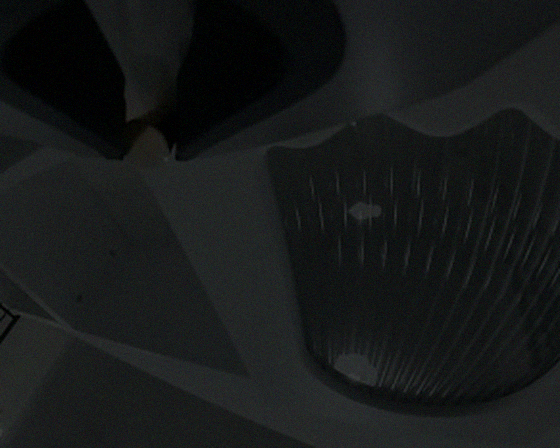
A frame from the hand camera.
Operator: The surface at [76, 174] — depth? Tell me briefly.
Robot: Close to 0.48 m.
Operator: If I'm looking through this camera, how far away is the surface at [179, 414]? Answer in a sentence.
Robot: I'd estimate 3.95 m.
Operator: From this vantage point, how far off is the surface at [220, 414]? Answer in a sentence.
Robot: The camera is 4.01 m from the surface at [220, 414].
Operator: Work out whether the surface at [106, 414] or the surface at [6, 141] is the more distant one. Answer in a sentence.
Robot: The farther one is the surface at [106, 414].
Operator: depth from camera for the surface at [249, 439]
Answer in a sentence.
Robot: That's 3.70 m.
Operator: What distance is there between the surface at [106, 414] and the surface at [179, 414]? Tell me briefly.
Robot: approx 1.37 m
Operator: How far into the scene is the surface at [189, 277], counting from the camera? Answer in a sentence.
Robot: The depth is 0.48 m.
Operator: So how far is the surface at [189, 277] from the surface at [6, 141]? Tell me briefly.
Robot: Approximately 0.40 m.
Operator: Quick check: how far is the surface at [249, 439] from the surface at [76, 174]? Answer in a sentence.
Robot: That's roughly 4.62 m.
